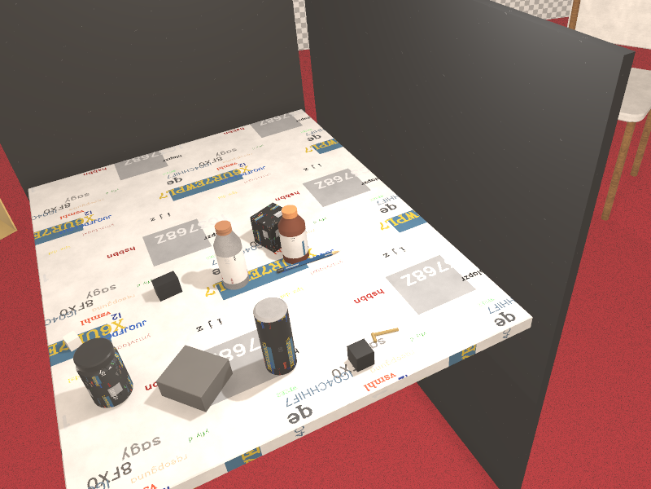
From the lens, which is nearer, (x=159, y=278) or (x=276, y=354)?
(x=276, y=354)

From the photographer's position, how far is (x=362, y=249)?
1.164 m

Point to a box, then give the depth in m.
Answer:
(267, 226), 1.143 m

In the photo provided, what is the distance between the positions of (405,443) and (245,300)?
0.780m

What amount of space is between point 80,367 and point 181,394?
0.504 ft

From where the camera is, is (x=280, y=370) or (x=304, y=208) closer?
(x=280, y=370)

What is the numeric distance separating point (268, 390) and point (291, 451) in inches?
30.46

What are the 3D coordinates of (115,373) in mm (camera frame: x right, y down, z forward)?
(-324, 199, 875)

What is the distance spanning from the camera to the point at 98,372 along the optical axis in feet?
2.808

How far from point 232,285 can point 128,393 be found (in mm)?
277

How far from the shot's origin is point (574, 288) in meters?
1.999

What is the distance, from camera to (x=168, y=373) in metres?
0.905

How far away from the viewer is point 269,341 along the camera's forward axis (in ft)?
2.872

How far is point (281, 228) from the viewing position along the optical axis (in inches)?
43.43

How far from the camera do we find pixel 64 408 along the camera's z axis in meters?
0.917

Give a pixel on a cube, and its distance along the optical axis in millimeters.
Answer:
(360, 354), 910 millimeters

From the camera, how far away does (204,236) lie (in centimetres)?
124.4

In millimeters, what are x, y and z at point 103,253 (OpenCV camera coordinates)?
(-479, 20, 1226)
